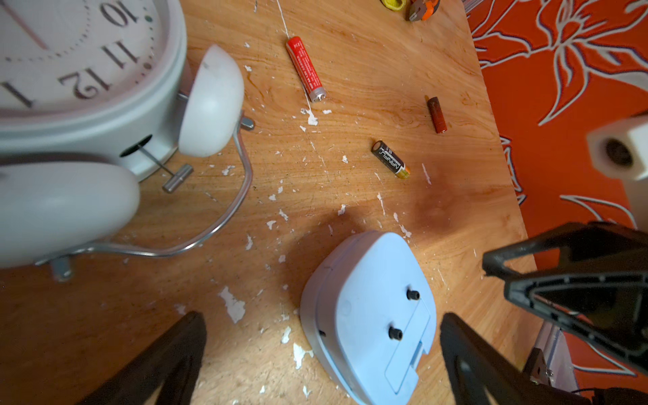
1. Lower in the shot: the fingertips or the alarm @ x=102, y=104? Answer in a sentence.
The fingertips are lower in the shot.
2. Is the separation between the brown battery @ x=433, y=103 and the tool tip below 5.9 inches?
no
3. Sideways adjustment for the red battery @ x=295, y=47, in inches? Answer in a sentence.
The TCP must translate sideways to align with the red battery @ x=295, y=47, by 1.0 inches left.
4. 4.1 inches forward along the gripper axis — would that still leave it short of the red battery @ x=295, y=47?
yes
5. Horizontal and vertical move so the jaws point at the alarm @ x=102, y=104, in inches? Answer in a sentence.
Lining the jaws up with the alarm @ x=102, y=104 requires a translation of 2.9 inches left and 3.1 inches up.
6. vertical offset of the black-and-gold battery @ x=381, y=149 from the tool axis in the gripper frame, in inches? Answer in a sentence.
In the wrist camera image, the vertical offset of the black-and-gold battery @ x=381, y=149 from the gripper's pointing line is 1.0 inches up.
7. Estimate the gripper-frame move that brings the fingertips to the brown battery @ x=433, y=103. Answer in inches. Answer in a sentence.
The TCP reaches the brown battery @ x=433, y=103 after a tool-frame translation of 6.0 inches right, 2.0 inches up and 11.2 inches forward.
